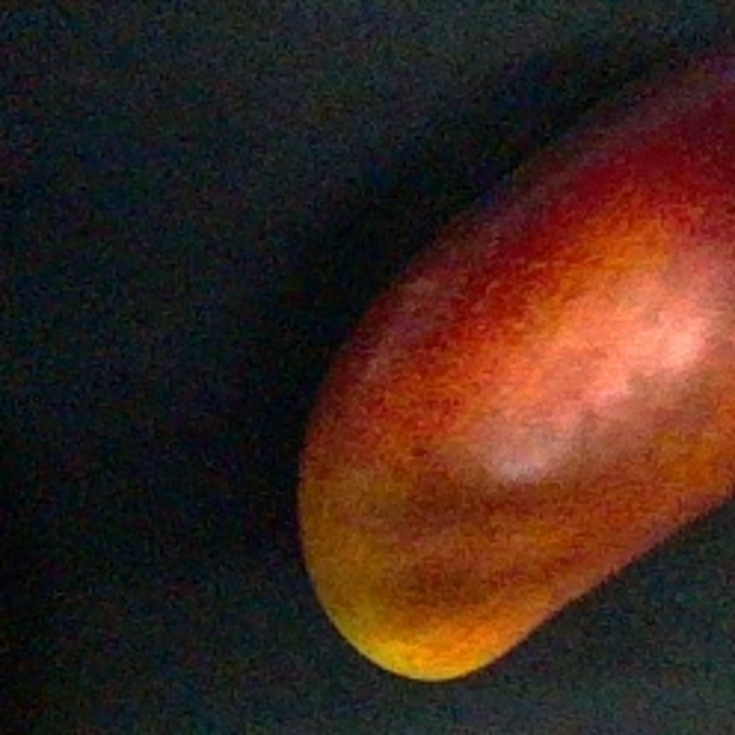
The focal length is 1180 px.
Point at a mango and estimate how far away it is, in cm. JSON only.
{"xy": [609, 357], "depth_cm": 16.0}
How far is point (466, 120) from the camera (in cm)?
23.1
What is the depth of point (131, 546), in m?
0.227
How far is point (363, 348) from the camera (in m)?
0.184
